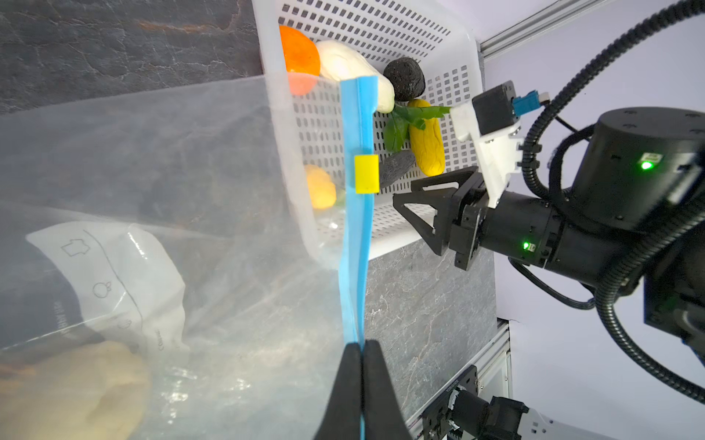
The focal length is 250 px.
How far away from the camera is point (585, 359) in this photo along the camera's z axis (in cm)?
60.9

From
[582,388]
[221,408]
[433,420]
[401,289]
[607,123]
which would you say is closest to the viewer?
[607,123]

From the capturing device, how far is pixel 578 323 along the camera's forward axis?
23.94 inches

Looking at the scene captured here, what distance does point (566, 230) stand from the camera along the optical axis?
19.9cm

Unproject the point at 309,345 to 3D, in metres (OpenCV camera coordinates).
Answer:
(-0.059, 0.151, 0.310)

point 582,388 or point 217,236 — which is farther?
point 582,388

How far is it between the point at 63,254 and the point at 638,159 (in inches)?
15.22

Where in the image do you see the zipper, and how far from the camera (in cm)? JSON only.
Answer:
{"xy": [357, 248], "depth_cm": 9.5}

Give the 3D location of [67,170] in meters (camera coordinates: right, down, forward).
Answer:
(-0.215, -0.032, 0.184)

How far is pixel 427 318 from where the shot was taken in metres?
0.469

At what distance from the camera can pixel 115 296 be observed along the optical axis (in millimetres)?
192

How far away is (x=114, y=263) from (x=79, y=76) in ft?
0.448

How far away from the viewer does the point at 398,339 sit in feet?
1.361

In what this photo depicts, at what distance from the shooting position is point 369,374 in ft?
0.246

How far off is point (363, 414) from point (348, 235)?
54mm

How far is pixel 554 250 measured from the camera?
204 mm

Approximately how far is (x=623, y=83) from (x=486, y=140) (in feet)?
1.874

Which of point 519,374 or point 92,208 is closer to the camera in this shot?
point 92,208
